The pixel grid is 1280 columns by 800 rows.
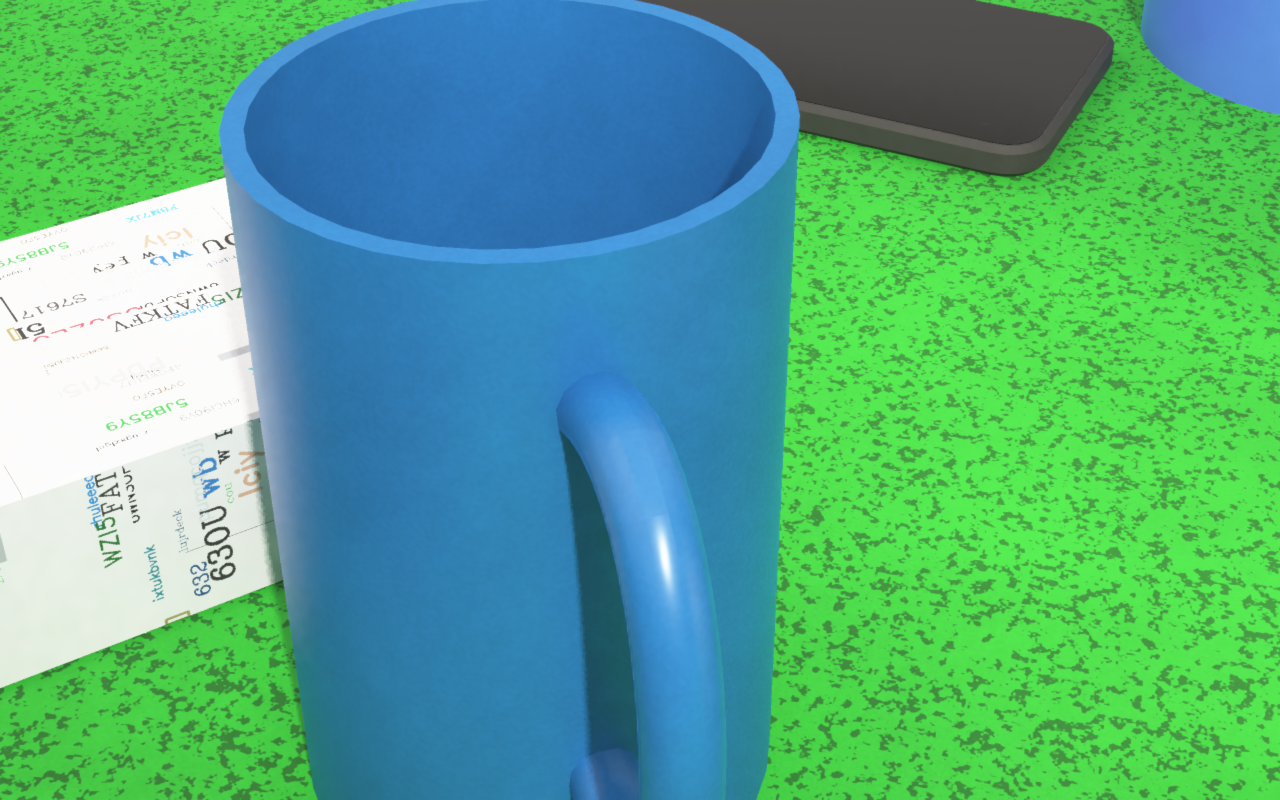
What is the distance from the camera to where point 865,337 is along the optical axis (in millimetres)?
404

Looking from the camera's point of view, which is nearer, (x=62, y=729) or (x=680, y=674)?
(x=680, y=674)

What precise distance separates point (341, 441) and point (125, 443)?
0.086 meters

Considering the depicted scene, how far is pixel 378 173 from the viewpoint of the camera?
28.3 centimetres

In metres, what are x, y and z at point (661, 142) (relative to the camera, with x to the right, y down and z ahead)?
(0.003, -0.037, 0.282)

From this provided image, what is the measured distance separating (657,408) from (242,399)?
11.0 cm

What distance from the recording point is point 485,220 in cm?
29.6

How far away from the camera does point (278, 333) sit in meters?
0.241

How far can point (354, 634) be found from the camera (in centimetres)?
26.2

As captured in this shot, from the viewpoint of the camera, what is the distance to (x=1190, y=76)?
0.494 m

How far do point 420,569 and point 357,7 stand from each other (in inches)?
12.38

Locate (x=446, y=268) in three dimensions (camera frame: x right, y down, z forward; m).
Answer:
(-0.022, -0.015, 0.221)

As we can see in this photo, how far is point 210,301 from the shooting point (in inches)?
13.74

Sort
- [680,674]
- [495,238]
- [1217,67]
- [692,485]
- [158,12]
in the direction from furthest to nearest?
[158,12] > [1217,67] > [495,238] > [692,485] > [680,674]

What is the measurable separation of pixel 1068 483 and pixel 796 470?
0.164ft

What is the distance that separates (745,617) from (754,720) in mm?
24

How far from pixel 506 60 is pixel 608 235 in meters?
0.031

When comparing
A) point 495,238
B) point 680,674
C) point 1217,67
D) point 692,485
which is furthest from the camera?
point 1217,67

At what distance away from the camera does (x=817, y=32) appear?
0.500 meters

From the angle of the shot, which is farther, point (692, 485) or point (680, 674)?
point (692, 485)

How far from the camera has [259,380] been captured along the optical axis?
255mm

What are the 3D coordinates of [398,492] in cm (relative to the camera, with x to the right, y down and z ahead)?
(-2.9, 1.1, 24.2)
